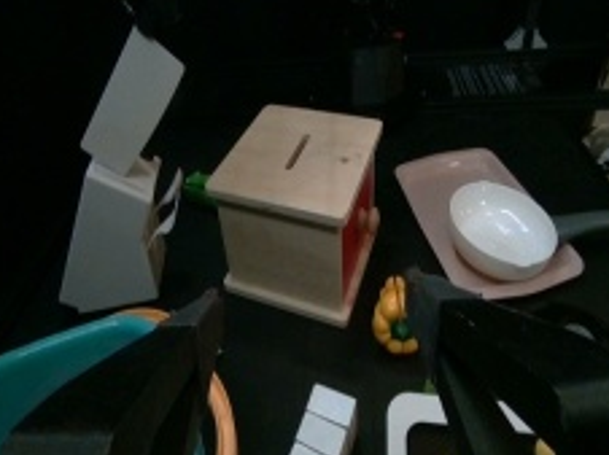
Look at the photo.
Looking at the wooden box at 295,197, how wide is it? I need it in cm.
about 17.4 centimetres
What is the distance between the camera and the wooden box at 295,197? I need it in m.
about 0.361 metres
